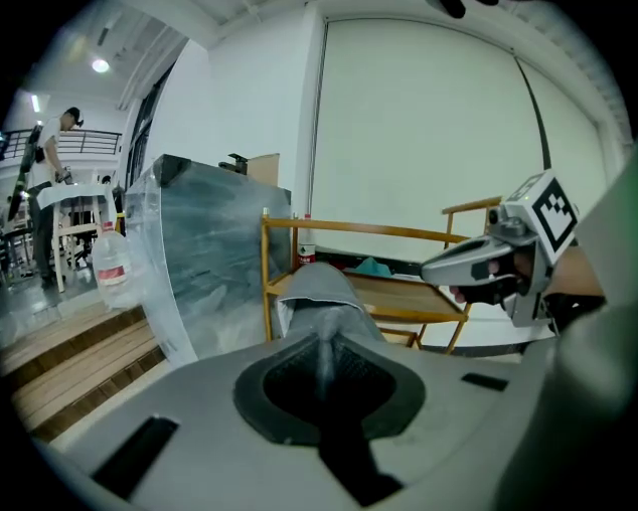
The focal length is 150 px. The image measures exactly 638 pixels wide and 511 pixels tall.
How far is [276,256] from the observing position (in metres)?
0.598

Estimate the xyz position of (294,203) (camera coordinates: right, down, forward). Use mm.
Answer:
(-117, -247, 694)

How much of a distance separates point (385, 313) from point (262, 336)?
46.5cm

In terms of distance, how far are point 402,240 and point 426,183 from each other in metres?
0.341

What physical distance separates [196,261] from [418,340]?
903mm

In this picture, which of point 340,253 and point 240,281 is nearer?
point 240,281

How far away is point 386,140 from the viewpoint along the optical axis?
661 millimetres

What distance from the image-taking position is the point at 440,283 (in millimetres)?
140

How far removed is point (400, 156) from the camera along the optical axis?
664mm

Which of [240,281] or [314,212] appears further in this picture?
[314,212]

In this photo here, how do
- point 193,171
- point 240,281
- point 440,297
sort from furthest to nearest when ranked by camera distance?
1. point 440,297
2. point 240,281
3. point 193,171

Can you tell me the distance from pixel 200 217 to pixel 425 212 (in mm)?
932

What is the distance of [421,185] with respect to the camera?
668mm

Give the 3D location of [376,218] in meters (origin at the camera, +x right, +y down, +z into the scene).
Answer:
(0.308, -0.196, 0.763)

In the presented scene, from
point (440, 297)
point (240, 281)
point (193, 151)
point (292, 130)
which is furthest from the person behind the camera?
point (193, 151)

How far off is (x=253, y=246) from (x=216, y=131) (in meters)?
1.018

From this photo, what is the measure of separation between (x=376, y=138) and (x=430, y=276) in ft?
2.847

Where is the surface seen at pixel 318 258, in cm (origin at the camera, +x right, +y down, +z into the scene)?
(-0.3, 1.5, 86.8)

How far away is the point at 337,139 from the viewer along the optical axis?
0.725 m

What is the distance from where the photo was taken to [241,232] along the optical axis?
0.403 metres

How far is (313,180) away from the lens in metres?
0.803

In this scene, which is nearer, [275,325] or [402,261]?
[275,325]

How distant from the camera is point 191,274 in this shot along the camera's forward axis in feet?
0.888
